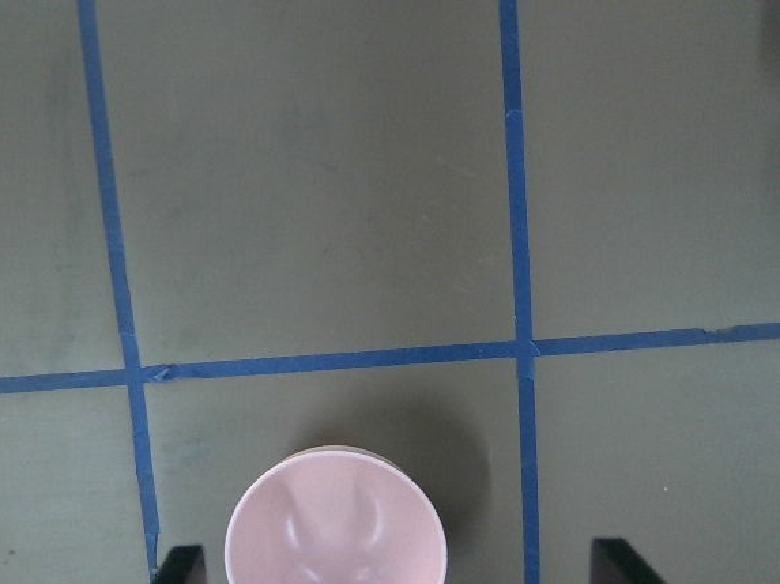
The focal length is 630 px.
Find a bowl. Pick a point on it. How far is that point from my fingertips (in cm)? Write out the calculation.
Where the fingertips would meet: at (394, 556), depth ~ 16.0 cm
Bowl: at (335, 557), depth ~ 39.0 cm
Forward = object depth - fingertip depth = 39.0 - 16.0 = 23.0 cm
Right of the fingertips ~ -1.9 cm
Down from the fingertips ~ 8.3 cm
Distance = sqrt(forward**2 + right**2 + down**2) = sqrt(23.0**2 + (-1.9)**2 + 8.3**2) = 24.5 cm
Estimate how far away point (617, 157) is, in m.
0.36
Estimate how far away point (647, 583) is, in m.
0.12
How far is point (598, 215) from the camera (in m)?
0.36
